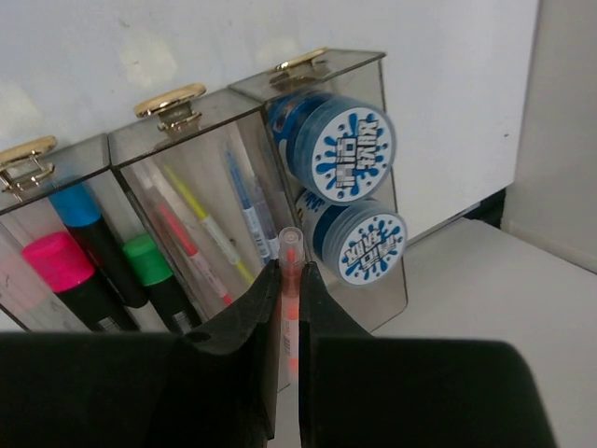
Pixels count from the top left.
<question>Please estimate how far the point at (577,310) lies from the point at (443,152). (Unit: metres) Number only.</question>
<answer>0.200</answer>
<question>Please identify which of the point at (7,325) and the point at (453,108) is nearest the camera.</question>
<answer>point at (7,325)</answer>
<question>The point at (113,274) and the point at (453,108): distance, in metres? Number only.</question>
<answer>0.315</answer>
<question>How far from the camera would you say the point at (113,274) is, in metres? Number only.</question>
<answer>0.232</answer>
<question>Distance of the point at (539,176) from the lens, in metres? Number only.</question>
<answer>0.407</answer>
<question>What distance separates the point at (443,152) from the camera, in metres? Number only.</question>
<answer>0.360</answer>
<question>How far off is the point at (226,36) from whoever took this picture, in metres? Number only.</question>
<answer>0.225</answer>
<question>How far does the point at (577,310) lie from the point of view of this shot, in metres? Number only.</question>
<answer>0.350</answer>
